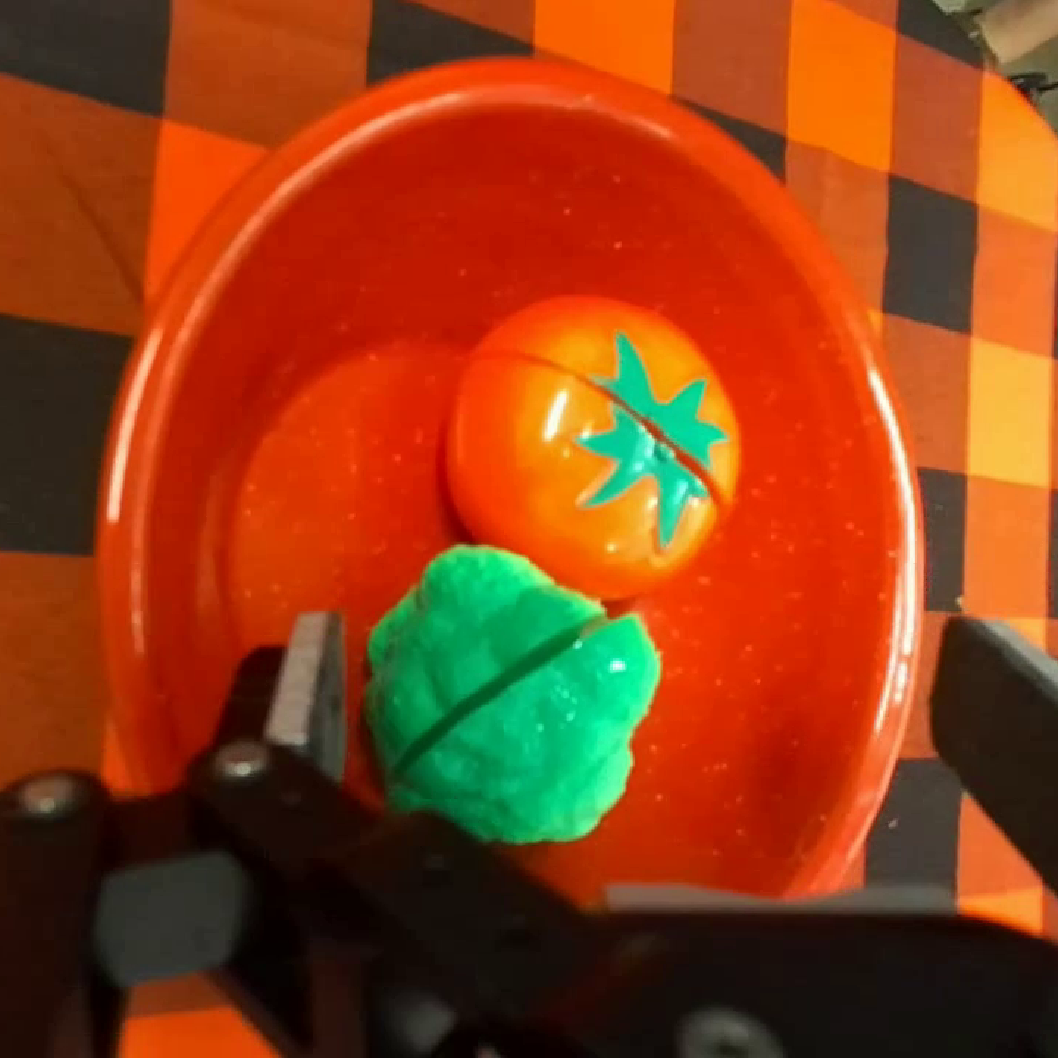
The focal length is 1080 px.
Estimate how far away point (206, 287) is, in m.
0.144
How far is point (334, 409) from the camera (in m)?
0.215
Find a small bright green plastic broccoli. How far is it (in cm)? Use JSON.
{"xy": [512, 678], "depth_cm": 17.4}
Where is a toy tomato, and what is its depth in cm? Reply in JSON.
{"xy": [589, 450], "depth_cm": 19.2}
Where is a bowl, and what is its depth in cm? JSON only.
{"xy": [506, 185], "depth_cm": 19.8}
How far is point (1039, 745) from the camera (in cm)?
13.5
